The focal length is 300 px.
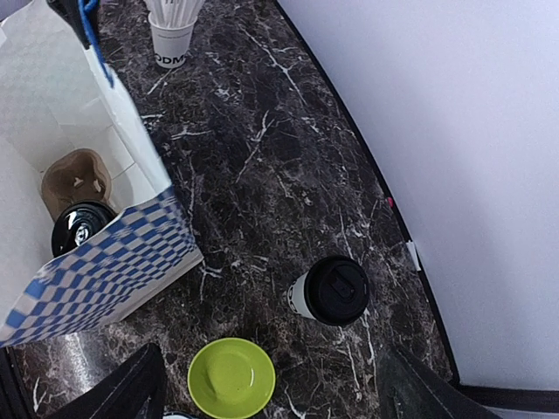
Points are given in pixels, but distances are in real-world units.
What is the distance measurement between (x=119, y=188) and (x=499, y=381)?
768mm

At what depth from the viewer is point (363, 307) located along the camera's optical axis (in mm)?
342

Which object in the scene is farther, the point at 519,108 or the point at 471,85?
the point at 471,85

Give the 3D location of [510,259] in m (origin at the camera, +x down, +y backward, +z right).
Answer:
(0.079, -0.366, 0.380)

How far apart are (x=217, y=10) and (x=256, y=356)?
2.461 feet

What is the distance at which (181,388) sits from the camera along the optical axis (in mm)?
354

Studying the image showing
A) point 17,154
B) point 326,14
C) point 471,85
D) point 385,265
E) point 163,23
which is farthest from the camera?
point 326,14

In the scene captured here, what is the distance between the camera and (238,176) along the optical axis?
0.488 metres

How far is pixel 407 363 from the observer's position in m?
0.074

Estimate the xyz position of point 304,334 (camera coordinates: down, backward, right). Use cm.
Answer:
(19.1, -43.0, 5.1)

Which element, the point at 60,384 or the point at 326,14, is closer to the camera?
the point at 60,384

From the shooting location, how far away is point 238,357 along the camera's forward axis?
381 mm

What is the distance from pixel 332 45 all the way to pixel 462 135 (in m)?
0.362

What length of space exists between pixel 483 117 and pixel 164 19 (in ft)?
1.747

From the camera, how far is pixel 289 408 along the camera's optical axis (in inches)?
15.06

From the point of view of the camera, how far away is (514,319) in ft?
1.211

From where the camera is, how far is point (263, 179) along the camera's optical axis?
1.638 feet

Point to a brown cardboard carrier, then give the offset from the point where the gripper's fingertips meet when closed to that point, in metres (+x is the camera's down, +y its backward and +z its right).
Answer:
(77, 179), offset (-0.096, -0.274, -0.280)
